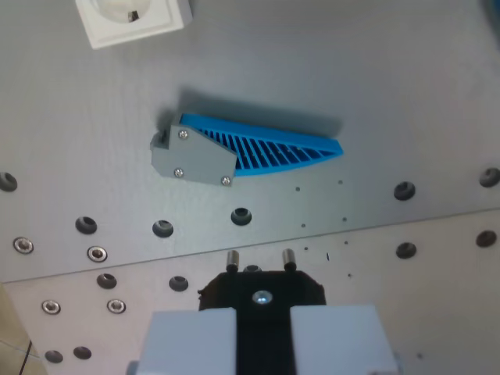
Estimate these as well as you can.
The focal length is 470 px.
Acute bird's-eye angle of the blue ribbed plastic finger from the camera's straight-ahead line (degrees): 78
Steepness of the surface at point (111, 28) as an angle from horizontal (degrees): 7
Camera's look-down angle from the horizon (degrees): 63
